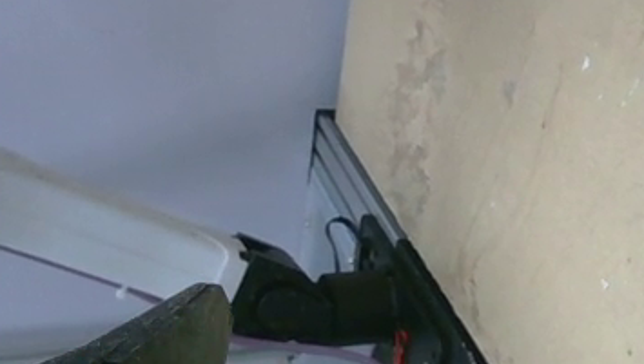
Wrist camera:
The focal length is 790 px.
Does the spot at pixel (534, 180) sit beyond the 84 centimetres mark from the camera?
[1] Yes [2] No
[2]
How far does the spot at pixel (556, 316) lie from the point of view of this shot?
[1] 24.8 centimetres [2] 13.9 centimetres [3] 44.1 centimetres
[3]
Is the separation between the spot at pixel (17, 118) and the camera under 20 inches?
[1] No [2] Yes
[1]
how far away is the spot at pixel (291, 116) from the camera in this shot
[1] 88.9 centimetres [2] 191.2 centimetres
[1]
